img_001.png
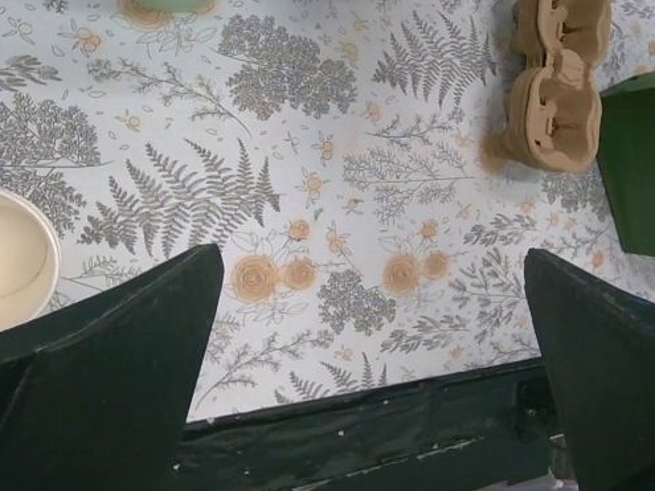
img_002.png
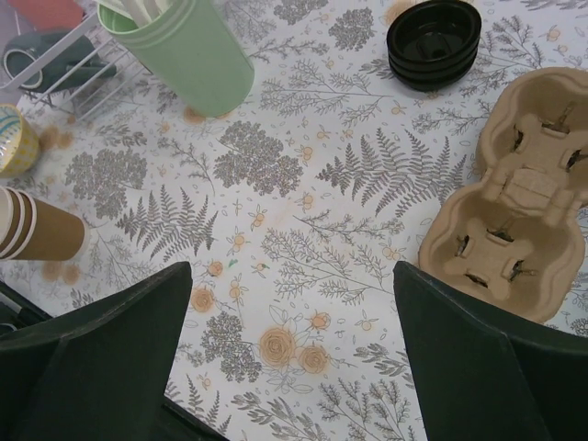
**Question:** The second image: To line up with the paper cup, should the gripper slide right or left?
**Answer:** Left.

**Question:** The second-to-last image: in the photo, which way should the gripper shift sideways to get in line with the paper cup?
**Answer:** Left.

